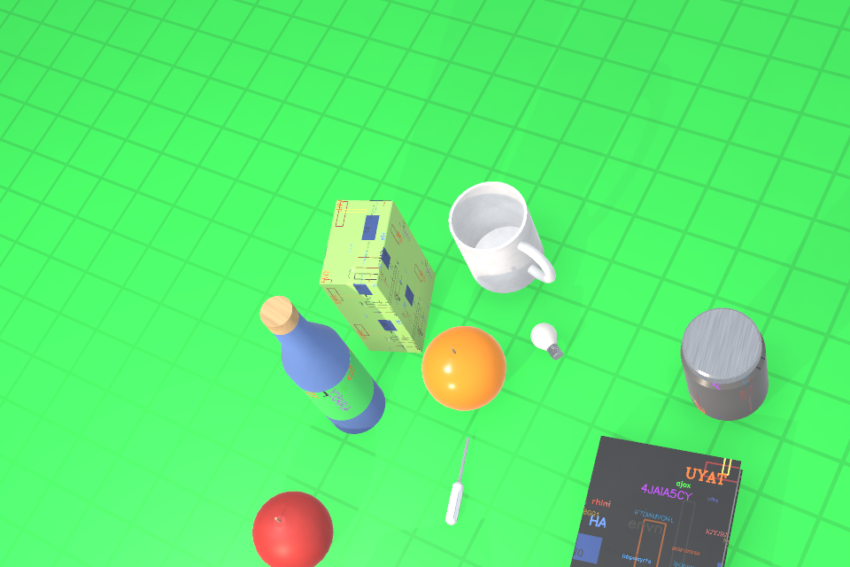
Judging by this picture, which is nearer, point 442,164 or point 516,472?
point 516,472

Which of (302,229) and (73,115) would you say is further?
(73,115)

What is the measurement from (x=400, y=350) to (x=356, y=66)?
0.377 metres

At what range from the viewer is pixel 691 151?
1.356 metres

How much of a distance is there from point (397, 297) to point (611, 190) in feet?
0.882

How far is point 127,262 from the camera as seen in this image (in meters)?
1.485

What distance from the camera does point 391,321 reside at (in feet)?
4.163

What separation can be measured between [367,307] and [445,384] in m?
0.105

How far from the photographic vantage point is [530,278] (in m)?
1.331

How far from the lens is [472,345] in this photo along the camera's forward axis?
4.073ft

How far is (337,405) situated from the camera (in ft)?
4.086

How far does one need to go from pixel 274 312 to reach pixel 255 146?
0.429 m

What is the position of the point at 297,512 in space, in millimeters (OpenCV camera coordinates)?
(-120, 214, 1218)

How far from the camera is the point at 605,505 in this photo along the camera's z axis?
1.187 m

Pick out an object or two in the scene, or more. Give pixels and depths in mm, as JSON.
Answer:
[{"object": "box", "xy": [378, 275], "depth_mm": 1201}, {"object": "bulb", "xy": [546, 339], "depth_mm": 1280}]

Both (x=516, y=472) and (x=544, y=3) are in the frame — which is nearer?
(x=516, y=472)

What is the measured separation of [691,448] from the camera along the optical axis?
1217 mm

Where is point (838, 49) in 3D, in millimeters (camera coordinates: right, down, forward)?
(434, -245, 1364)
